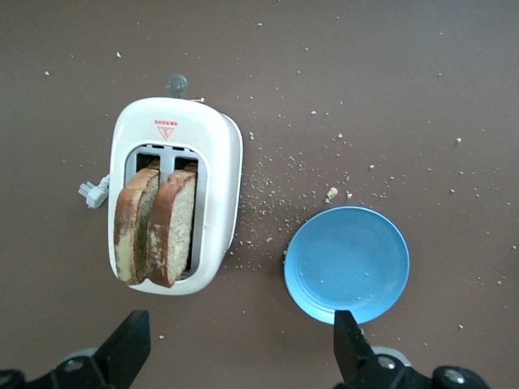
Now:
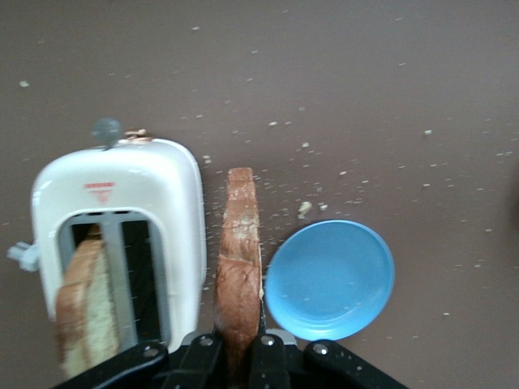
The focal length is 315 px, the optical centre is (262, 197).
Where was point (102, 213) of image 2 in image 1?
[163, 147]
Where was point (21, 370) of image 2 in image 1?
[67, 294]
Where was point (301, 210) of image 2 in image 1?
[328, 194]
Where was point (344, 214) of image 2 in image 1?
[368, 205]
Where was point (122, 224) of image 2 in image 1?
[175, 159]
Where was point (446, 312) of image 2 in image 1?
[459, 324]
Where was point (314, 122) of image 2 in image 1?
[350, 116]
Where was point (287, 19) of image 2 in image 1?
[338, 24]
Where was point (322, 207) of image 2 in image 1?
[348, 196]
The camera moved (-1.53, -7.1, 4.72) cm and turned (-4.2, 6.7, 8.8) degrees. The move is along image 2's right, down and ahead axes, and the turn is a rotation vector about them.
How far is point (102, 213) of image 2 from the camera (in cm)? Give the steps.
Same point in image 1: (163, 147)
Lens distortion: small
Without the rotation = (163, 147) rotated by (4.2, -6.7, -8.8) degrees = (110, 140)
Shift in y = 140 − 213 = -73 px
Pixels from centre = 140 − 197 = -57 px
Depth = (focal length × move down − pixels from centre × move ahead) / shift = (315 × (-7.1) − (-57) × 4.72) / (-73) = (-2236.5 − (-269.04)) / (-73) = -1967.46 / (-73) = 27.0 cm
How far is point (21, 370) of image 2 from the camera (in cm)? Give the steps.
Same point in image 1: (67, 294)
Lens distortion: small
Without the rotation = (67, 294) rotated by (4.2, -6.7, -8.8) degrees = (35, 309)
Shift in y = 309 − 370 = -61 px
Pixels from centre = 309 − 197 = 112 px
Depth = (focal length × move down − pixels from centre × move ahead) / shift = (315 × (-7.1) − 112 × 4.72) / (-61) = (-2236.5 − 528.64) / (-61) = -2765.14 / (-61) = 45.3 cm
